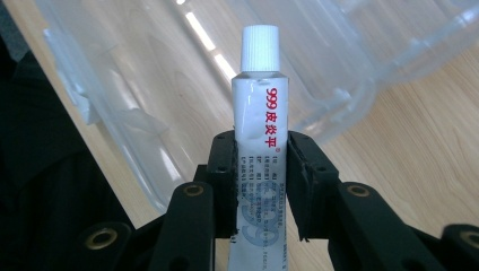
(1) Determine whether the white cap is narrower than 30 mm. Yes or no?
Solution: yes
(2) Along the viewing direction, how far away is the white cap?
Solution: 94 mm
